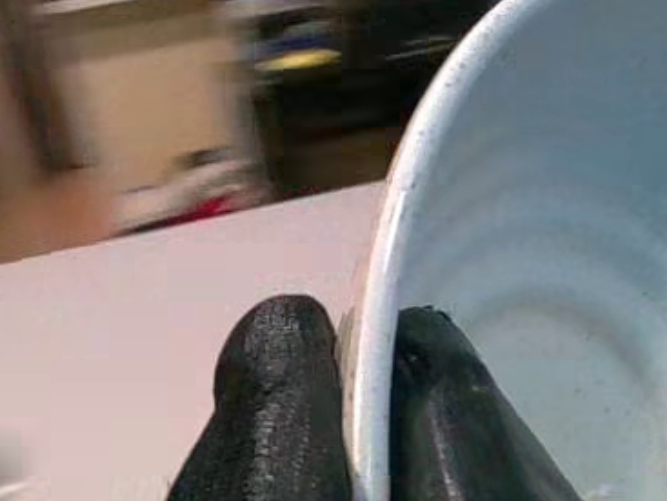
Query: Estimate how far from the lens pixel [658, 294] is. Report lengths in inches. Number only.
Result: 5.9
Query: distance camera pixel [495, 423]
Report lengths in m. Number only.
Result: 0.067
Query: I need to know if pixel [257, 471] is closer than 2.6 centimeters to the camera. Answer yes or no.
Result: no
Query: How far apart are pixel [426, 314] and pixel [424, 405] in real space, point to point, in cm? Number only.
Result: 1.3
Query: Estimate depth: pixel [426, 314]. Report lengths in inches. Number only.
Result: 3.2
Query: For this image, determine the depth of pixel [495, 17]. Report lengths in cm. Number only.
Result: 8.8
